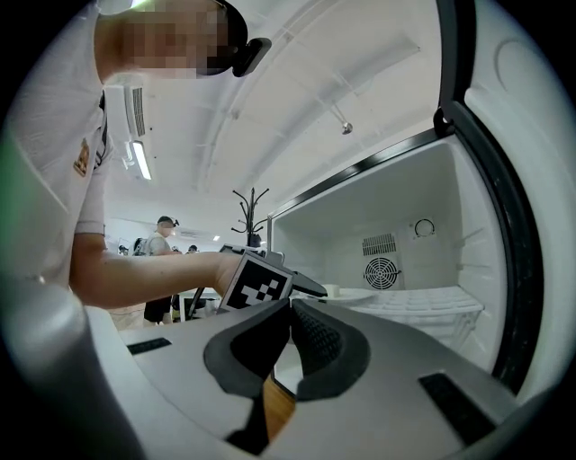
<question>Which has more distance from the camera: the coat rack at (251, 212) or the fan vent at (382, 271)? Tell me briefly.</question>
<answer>Looks like the coat rack.</answer>
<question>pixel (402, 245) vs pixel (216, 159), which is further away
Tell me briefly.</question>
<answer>Probably pixel (216, 159).</answer>
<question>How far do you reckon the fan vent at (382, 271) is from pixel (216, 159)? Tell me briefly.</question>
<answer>About 4.29 metres apart.</answer>
